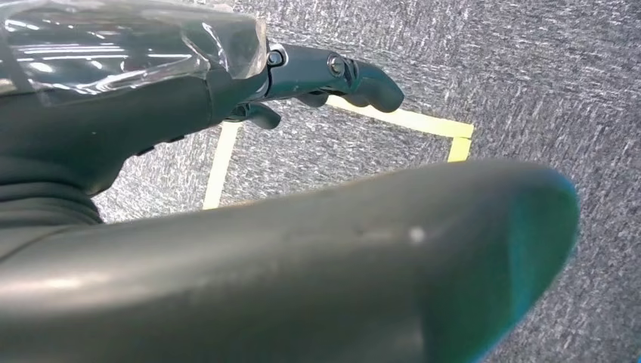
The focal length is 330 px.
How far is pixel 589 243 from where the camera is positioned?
403 mm

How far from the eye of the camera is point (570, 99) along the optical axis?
400 millimetres

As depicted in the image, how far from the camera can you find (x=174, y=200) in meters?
0.66

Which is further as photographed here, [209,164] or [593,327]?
[209,164]

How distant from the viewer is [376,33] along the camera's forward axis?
0.48m

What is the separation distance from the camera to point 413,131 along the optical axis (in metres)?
0.47

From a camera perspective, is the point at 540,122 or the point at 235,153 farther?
the point at 235,153

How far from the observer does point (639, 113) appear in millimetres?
375

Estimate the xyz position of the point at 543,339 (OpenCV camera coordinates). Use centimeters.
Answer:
(29.4, 20.5, 42.8)

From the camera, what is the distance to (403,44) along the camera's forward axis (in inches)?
18.55

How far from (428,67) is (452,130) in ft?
0.31

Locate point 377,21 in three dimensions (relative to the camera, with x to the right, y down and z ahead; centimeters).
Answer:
(8.4, -24.1, 48.3)

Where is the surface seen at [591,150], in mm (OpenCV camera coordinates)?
(331, -42, 396)

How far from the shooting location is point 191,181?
0.64 meters

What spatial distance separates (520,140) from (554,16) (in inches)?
6.08

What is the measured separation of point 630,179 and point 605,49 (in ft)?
0.52

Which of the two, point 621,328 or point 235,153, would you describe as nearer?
point 621,328

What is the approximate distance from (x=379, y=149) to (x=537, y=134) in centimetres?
20.7

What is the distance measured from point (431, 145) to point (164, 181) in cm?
51.9

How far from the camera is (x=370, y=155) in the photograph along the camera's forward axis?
503 mm

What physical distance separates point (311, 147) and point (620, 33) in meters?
0.41
